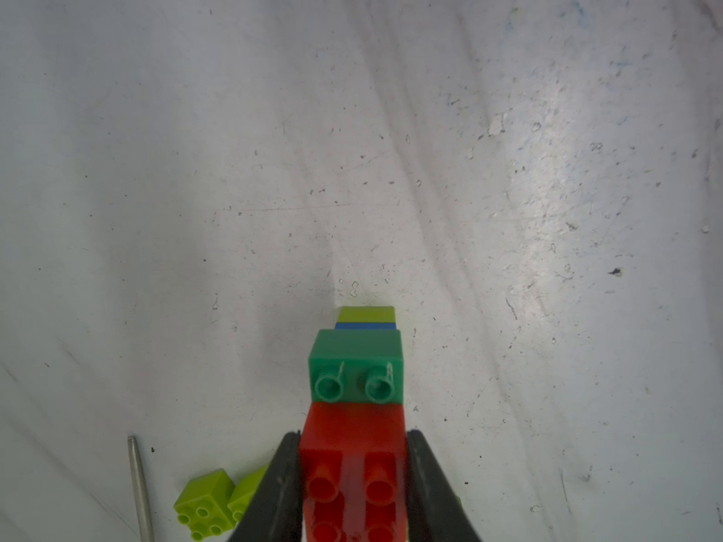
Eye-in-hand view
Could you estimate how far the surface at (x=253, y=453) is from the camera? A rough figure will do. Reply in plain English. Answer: Roughly 20 cm.
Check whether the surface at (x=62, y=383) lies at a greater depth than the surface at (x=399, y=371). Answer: Yes.
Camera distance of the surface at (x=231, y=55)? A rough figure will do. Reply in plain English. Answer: Around 14 cm.
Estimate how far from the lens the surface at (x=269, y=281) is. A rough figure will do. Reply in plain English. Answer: I'd estimate 17 cm.
